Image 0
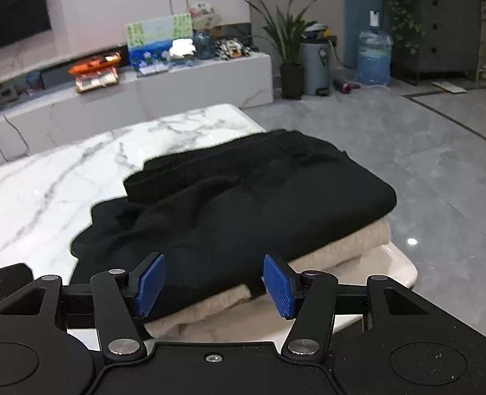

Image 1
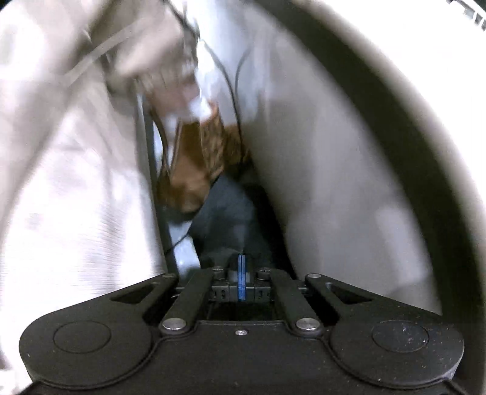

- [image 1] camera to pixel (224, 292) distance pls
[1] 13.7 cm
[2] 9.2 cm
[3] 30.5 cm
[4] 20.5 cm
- [2] 9.2 cm
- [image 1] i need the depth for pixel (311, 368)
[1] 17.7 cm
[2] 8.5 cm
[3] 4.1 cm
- [3] 4.1 cm
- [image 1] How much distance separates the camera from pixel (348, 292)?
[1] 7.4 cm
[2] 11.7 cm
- [1] 7.4 cm
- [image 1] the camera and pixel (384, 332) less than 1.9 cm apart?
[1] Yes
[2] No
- [2] No
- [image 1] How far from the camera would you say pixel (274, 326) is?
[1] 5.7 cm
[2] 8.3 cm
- [1] 5.7 cm
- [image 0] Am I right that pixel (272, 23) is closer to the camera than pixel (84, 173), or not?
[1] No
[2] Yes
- [1] No
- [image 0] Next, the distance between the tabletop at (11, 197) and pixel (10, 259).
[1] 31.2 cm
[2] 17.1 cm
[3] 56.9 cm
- [2] 17.1 cm
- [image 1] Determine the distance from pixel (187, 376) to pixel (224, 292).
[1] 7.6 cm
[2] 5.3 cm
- [2] 5.3 cm
